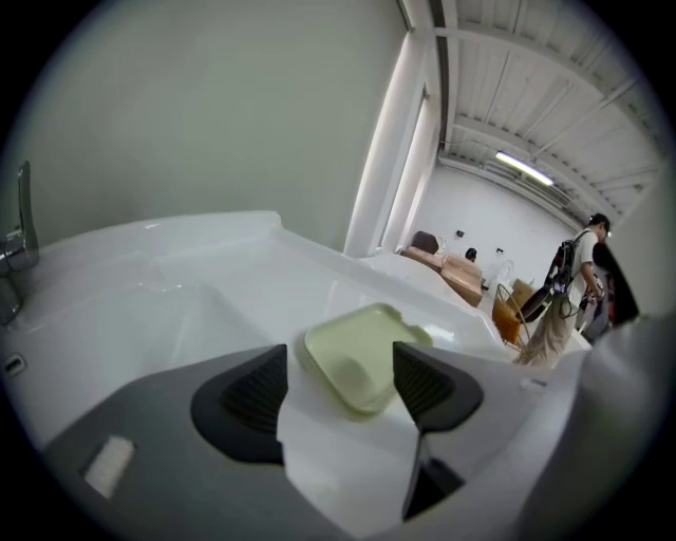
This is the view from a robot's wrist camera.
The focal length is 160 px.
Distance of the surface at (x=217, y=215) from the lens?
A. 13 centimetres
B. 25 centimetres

B

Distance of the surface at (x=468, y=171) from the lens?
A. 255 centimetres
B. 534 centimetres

A

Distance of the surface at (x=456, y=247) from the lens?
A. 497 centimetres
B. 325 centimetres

B

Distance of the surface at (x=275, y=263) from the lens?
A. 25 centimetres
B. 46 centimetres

A

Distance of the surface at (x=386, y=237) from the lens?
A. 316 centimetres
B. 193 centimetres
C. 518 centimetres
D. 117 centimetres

B

